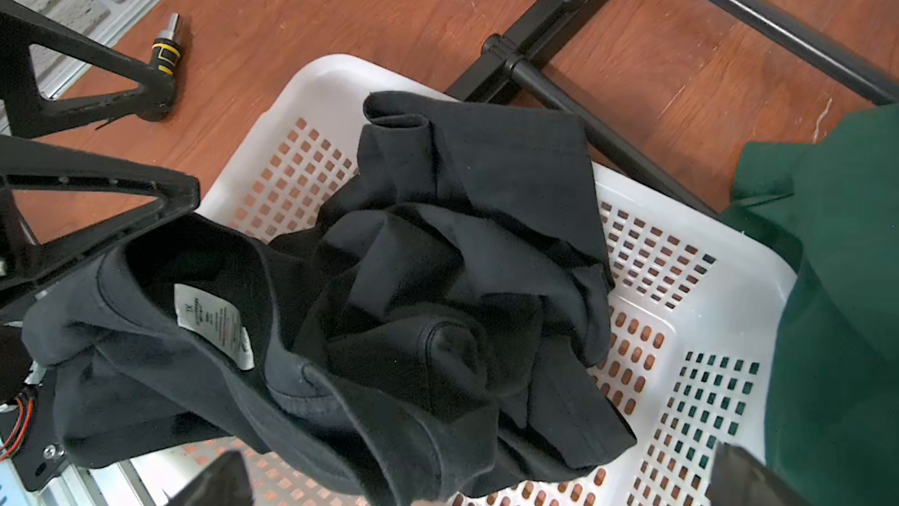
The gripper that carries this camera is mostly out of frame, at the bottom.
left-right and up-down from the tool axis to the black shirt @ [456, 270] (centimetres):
left 2, then down 8
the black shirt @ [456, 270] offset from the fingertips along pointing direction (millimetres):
188
